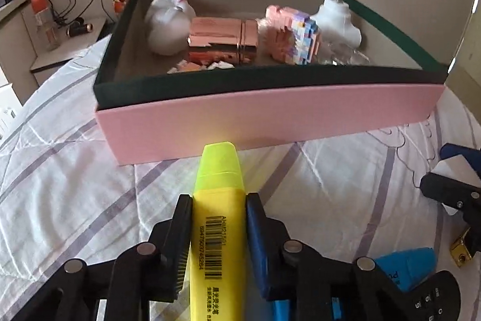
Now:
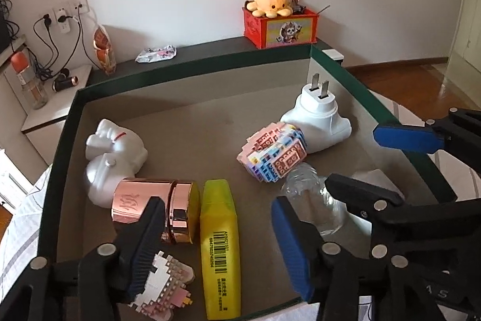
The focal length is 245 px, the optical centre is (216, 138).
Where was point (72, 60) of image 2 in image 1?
[88, 11]
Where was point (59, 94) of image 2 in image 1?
[72, 39]
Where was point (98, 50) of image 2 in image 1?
[116, 1]
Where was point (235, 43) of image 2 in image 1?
hidden
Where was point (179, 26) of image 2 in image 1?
out of view
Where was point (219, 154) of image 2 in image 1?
hidden
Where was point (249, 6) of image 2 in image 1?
out of view
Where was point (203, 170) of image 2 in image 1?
hidden
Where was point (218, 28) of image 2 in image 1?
out of view
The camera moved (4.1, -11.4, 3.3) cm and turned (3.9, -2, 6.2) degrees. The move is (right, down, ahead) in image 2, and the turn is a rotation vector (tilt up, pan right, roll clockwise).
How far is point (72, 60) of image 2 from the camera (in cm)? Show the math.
In image 1: (88, 11)
Lens distortion: too large to triangulate
Depth by eye ≈ 100.8 cm
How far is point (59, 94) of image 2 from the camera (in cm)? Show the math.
In image 1: (72, 39)
Lens distortion: too large to triangulate
Depth by eye ≈ 89.0 cm
